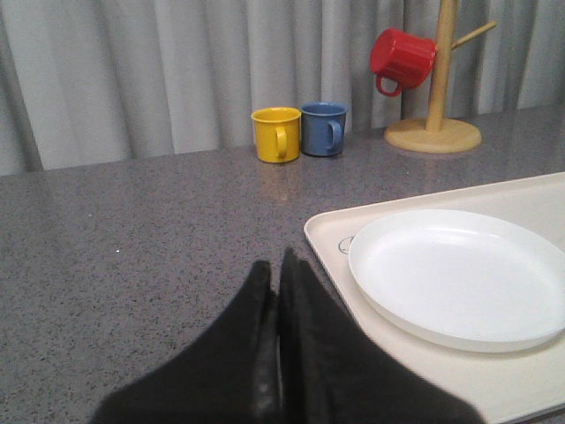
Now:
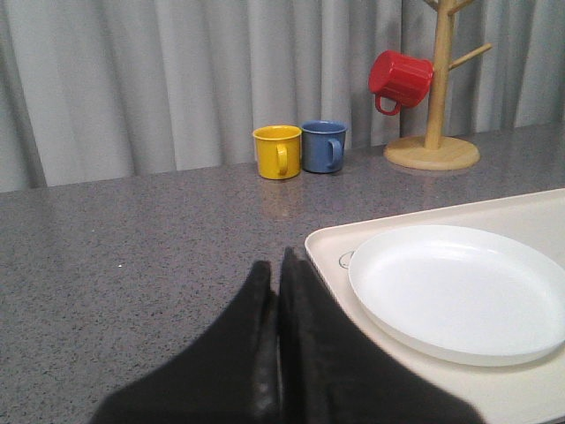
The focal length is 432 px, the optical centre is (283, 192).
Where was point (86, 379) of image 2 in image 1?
[84, 365]
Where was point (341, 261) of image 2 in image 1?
[340, 246]
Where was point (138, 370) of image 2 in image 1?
[136, 356]
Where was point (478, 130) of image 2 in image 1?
[480, 112]
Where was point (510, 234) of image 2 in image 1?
[512, 218]
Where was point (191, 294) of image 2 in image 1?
[189, 280]
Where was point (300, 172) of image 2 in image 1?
[300, 155]
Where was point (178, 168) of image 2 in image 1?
[176, 151]
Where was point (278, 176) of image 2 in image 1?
[277, 159]
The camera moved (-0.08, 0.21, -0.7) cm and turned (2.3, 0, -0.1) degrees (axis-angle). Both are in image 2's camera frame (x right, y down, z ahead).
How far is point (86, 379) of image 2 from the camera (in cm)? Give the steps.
Match in image 1: (84, 365)
Lens distortion: small
With the camera's turn undone = (84, 365) rotated by (-2.3, 0, 0.1) degrees = (80, 385)
Shift in x = 80 - 86 = -6 px, too small to triangulate
Depth ≈ 32.2 cm
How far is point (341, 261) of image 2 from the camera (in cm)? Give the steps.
Match in image 1: (340, 246)
Lens distortion: small
With the camera's turn undone = (340, 246) rotated by (-2.3, 0, 0.1) degrees = (340, 264)
Shift in y = 264 - 261 = 3 px, too small to triangulate
Depth ≈ 45.0 cm
